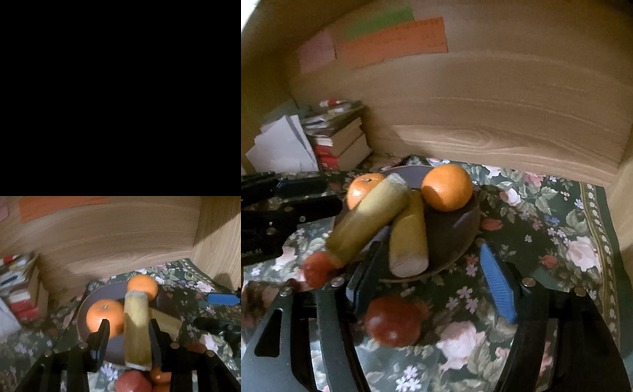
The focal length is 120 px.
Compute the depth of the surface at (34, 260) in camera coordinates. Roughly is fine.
203 millimeters
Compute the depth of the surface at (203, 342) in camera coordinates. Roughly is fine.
181 millimeters
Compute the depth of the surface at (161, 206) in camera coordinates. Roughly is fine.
248 millimeters
